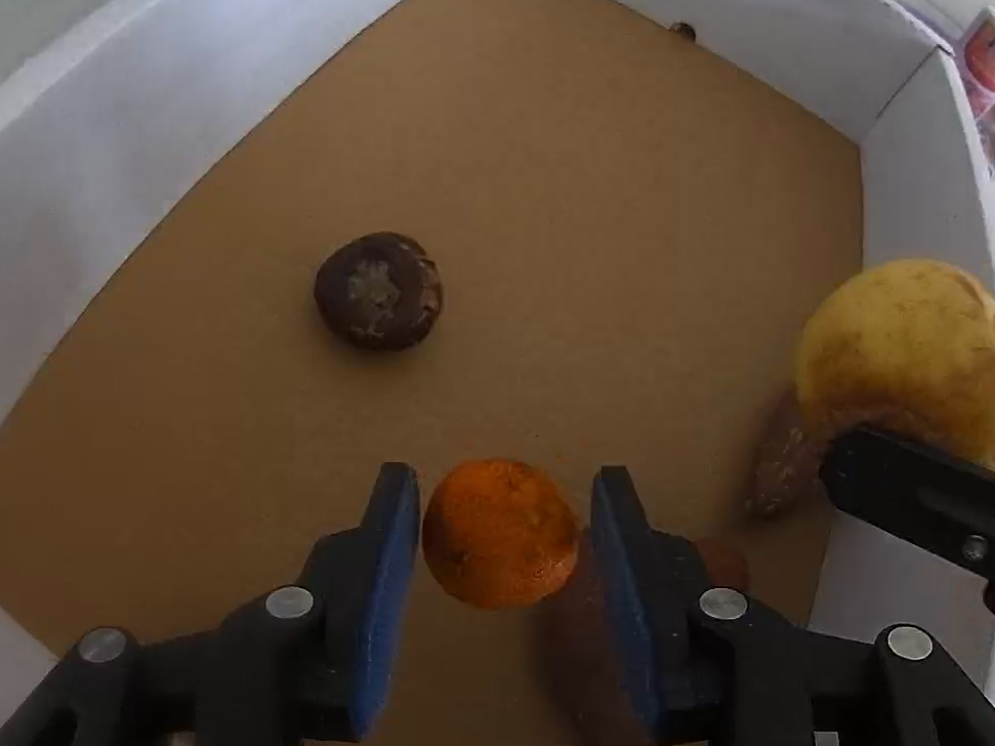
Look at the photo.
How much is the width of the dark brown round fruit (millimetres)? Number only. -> 43
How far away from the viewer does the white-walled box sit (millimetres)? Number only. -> 166
